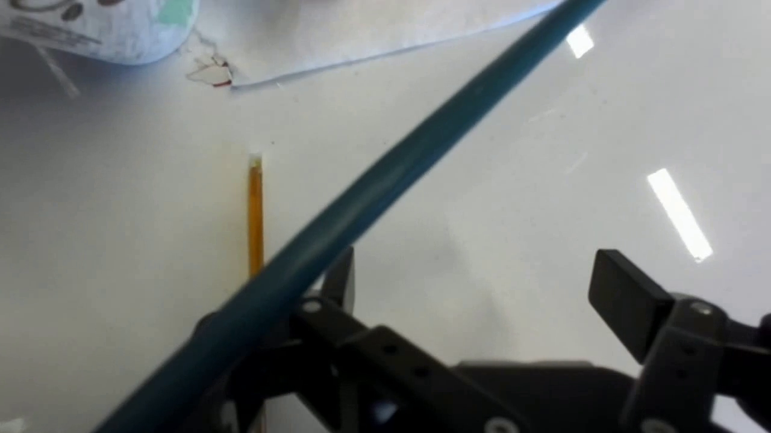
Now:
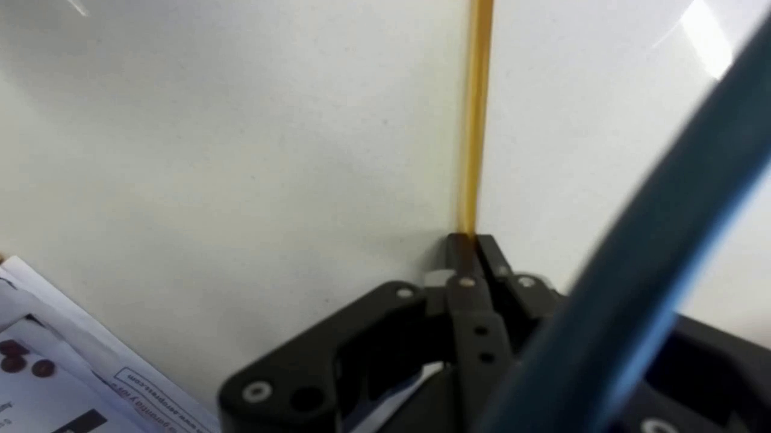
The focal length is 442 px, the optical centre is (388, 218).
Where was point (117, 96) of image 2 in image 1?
[6, 252]
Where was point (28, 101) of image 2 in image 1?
out of view
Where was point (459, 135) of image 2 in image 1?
hidden
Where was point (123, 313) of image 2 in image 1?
out of view
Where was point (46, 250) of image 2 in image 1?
out of view
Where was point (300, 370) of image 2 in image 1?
on the gripper
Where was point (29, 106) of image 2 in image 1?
out of view
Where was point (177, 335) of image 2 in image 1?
out of view
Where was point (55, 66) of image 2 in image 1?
out of view
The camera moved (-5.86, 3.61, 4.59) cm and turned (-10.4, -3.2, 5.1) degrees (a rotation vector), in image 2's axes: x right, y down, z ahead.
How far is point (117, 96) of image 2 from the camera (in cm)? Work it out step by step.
Match in image 1: (6, 252)
Lens distortion: small
Corrected for the turn = (6, 252) rotated by (10.4, 3.2, -5.1) degrees = (49, 203)
Disparity in y = 203 − 96 = 107 px
Pixels from centre = 203 − 218 = -15 px
Depth = (focal length × move down − pixels from centre × move ahead) ÷ disparity = (442 × 3.61 − (-15) × 4.59) ÷ 107 = (1595.62 − (-68.85)) ÷ 107 = 1664.47 ÷ 107 = 15.6 cm
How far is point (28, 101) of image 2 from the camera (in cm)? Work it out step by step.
Match in image 1: out of view, so can't triangulate
Depth by eye ≈ 15.3 cm
